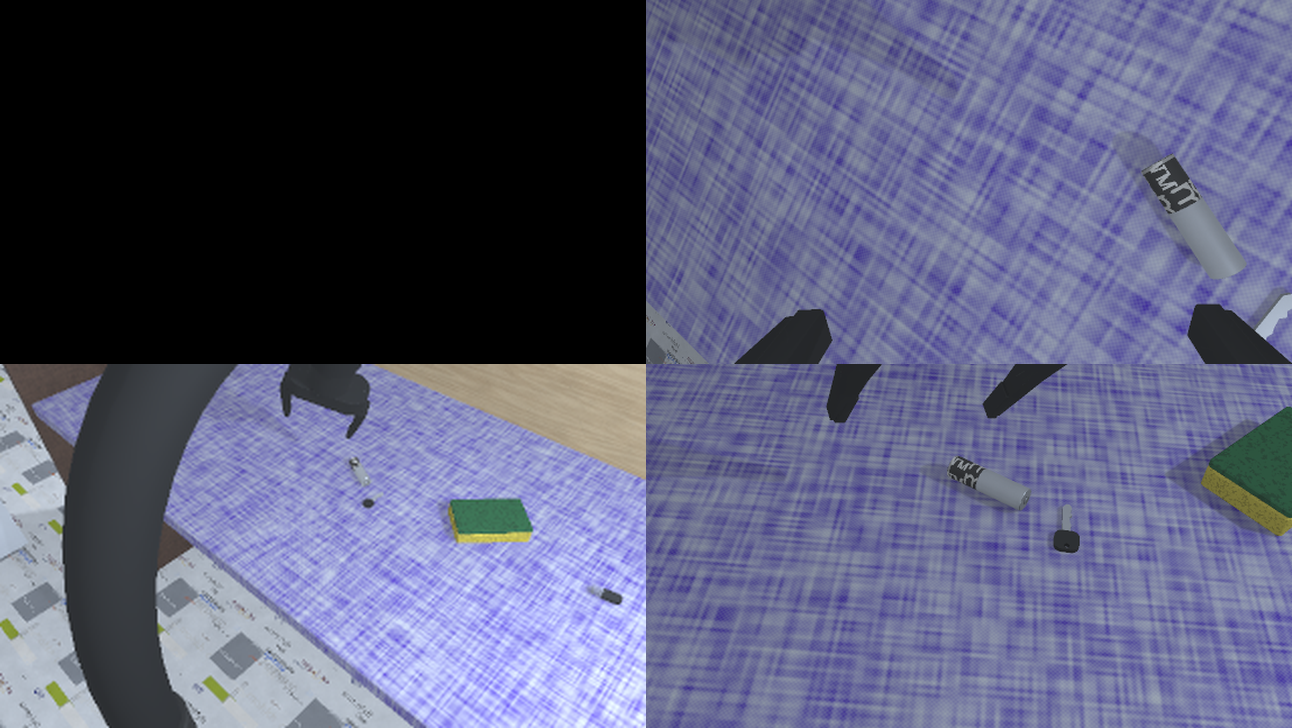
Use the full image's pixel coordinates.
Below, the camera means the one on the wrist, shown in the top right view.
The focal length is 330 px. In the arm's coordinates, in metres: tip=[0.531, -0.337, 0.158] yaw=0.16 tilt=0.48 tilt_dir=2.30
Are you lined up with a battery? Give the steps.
Battery: pixel (1194, 218)
Going straight down, the gripper lands at: (1060, 249)
Error right in the image ~ 0.068 m
Error up in the image ~ 0.021 m
Image right, in the arm's axes = (cos(yaw), sin(yaw)) = (cos(0.16), sin(0.16)) = (0.987, 0.159)
Image up, in the arm's axes = (-sin(yaw), cos(yaw)) = (-0.159, 0.987)
Move = error right * image right + error up * image up = 0.068 * (0.987, 0.159) + 0.021 * (-0.159, 0.987) = (0.064, 0.032) m
Goal = tip + move = (0.531, -0.337) + (0.064, 0.032) = (0.595, -0.305) m
Distance to move = sqrt(0.064**2 + 0.032**2) = 0.072 m
Lined up (within 0.02 m)? 0.072 >= 0.02, so no
